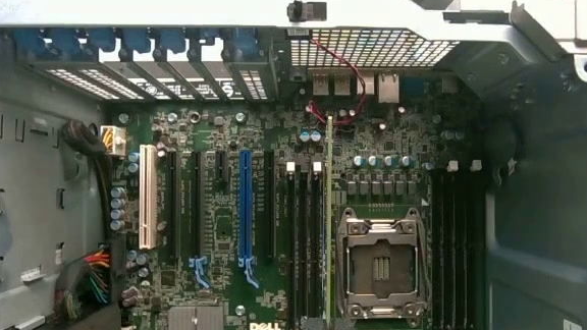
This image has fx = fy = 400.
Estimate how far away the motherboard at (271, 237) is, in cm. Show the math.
Actual size ≈ 30.8 cm
Edges: (127, 245), (483, 226)
Size in the image = √((483 − 127)² + (245 − 226)²) = 357 px
Depth = focal length × actual size ÷ size in the image = 400 × 30.8 ÷ 357 = 34.5 cm
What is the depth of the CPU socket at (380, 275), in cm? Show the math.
Actual size ≈ 8.4 cm
Edges: (379, 219), (382, 318)
Size in the image = √((382 − 379)² + (318 − 219)²) = 99 px
Depth = focal length × actual size ÷ size in the image = 400 × 8.4 ÷ 99 = 33.9 cm
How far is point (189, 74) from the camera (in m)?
0.268
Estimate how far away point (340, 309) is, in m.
0.344
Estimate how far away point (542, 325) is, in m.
0.271
